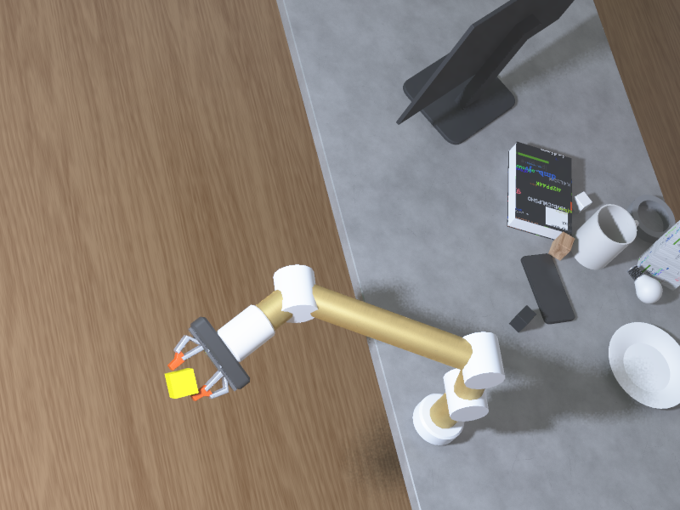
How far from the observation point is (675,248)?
3447 millimetres

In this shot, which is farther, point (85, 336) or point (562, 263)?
point (85, 336)

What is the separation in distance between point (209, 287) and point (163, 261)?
12.0 cm

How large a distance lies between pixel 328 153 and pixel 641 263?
686 millimetres

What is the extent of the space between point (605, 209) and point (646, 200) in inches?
7.29

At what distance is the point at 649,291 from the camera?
3.464 m

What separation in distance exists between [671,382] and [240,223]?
1144 millimetres

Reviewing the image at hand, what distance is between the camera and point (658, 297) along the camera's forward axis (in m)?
3.473

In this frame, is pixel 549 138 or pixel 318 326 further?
pixel 318 326

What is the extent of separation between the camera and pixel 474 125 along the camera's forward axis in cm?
354.1

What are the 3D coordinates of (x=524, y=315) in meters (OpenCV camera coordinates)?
(0.351, 0.116, 3.319)

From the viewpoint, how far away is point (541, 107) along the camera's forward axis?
3.652 metres

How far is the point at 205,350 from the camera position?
2873mm

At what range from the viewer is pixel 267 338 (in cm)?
289.2

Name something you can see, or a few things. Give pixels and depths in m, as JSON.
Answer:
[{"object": "cube", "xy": [181, 382], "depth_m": 2.845}, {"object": "phone", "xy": [547, 288], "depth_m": 3.413}]

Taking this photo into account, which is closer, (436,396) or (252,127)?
(436,396)

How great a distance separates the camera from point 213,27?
4322 millimetres

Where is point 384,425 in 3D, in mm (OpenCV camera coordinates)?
(102, 388, 3961)
